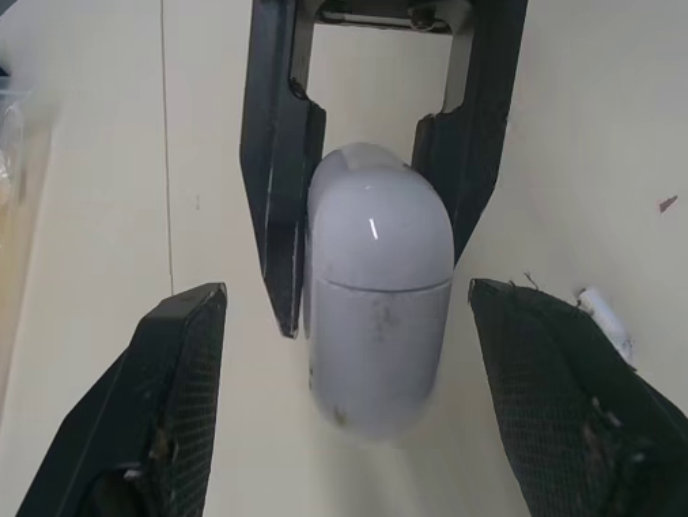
How far into the scene is the spot at (191, 251), counting from the camera, in mm?
294
How far into the scene is the spot at (407, 499), counting from the camera, in mm?
187
How far into the scene is the spot at (467, 65), counting from the camera, in mm?
111
